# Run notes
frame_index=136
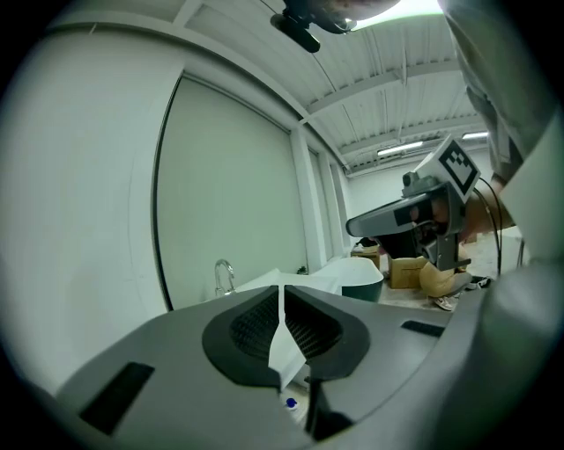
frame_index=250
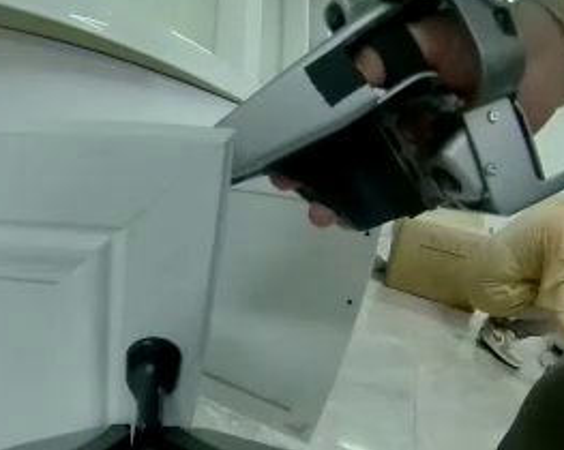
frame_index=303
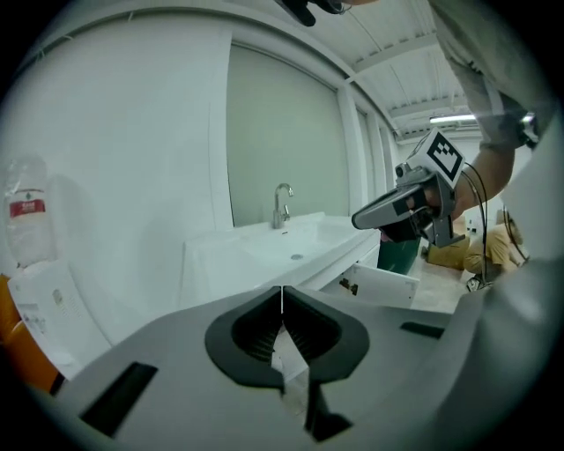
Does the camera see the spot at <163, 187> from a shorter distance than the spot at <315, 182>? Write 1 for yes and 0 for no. 1
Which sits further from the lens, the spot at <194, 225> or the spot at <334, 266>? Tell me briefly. Farther: the spot at <194, 225>
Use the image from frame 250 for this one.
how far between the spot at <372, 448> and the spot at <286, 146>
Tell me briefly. My estimate is 94.4 centimeters.
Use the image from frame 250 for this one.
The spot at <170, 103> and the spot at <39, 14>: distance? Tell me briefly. It comes to 22.3 centimeters.
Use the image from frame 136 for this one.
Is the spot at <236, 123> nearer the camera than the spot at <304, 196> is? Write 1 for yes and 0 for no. 1
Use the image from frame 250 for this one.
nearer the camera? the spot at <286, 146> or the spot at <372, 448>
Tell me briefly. the spot at <286, 146>
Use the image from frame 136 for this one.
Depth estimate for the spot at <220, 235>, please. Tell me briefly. Somewhere near 82.9 centimeters.
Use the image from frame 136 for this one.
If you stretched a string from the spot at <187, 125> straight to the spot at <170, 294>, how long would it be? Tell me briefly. Around 106.6 centimeters.
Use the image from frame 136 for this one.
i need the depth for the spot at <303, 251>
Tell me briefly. It's about 164.1 centimeters away.
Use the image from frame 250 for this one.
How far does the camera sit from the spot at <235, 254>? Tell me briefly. Somewhere near 52.1 centimeters.
